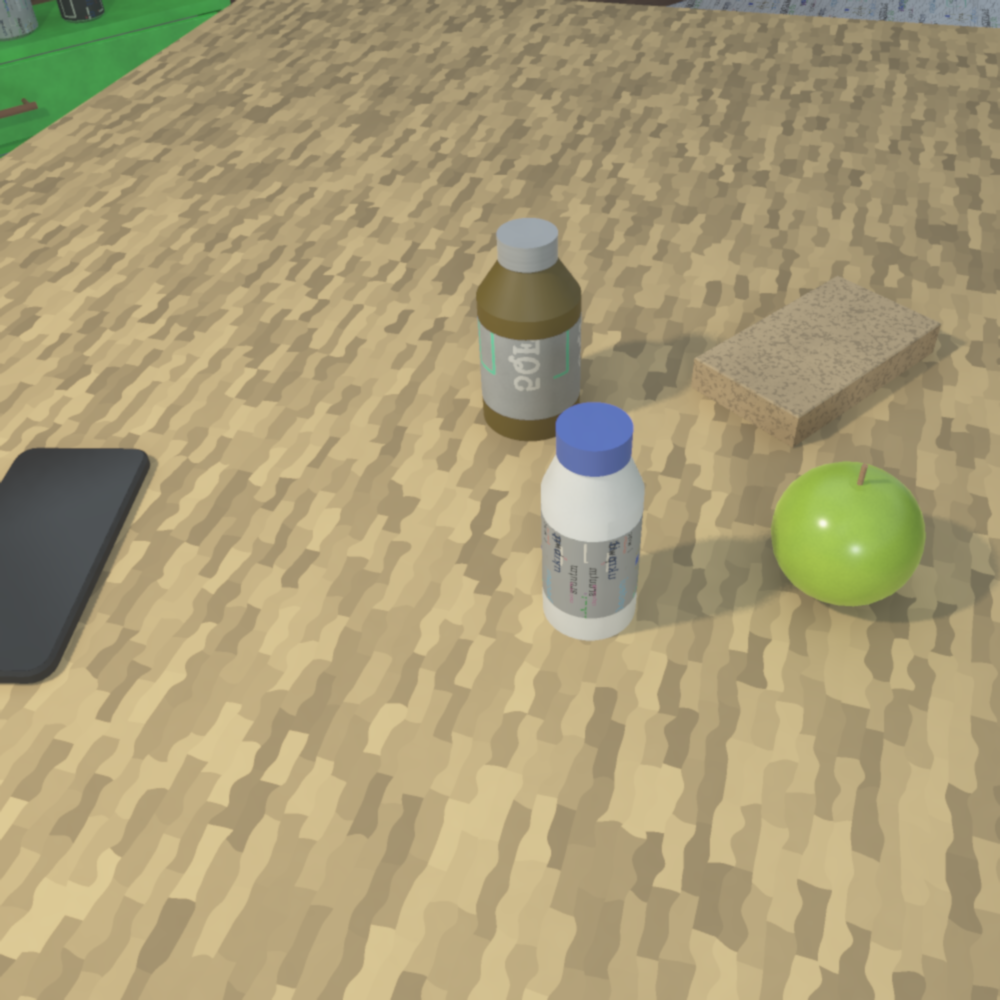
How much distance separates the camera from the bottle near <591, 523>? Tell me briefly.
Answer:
Maybe 15.8 inches.
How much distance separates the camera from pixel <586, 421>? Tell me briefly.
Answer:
Maybe 15.6 inches.
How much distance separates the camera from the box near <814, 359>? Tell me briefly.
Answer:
Maybe 22.1 inches.
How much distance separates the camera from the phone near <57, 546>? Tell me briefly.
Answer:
Maybe 19.5 inches.
